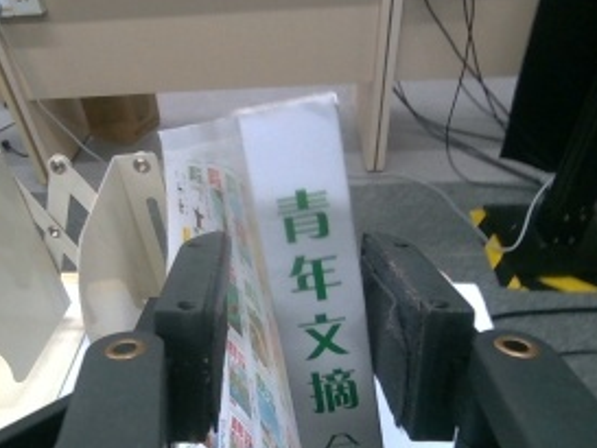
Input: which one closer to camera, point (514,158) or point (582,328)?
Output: point (582,328)
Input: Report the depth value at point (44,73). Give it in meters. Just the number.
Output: 1.43
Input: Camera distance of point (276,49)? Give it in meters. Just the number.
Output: 1.42
